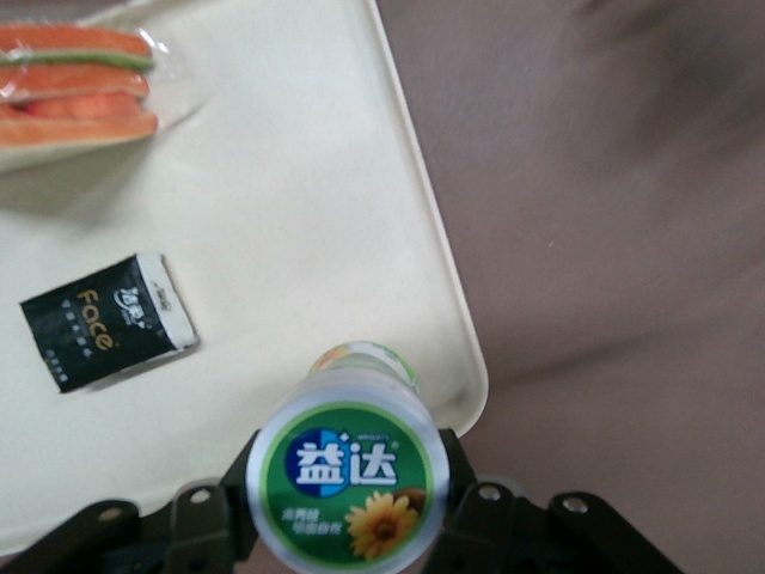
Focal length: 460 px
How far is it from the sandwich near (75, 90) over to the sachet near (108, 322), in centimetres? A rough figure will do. Approximately 11 cm
